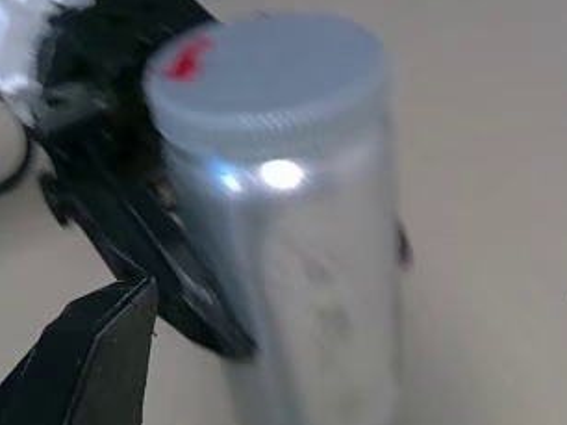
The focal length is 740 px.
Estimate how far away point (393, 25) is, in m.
0.654
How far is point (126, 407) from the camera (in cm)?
10.9
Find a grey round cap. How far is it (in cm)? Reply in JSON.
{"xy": [264, 84], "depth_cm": 15.9}
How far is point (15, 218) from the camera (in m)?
0.472
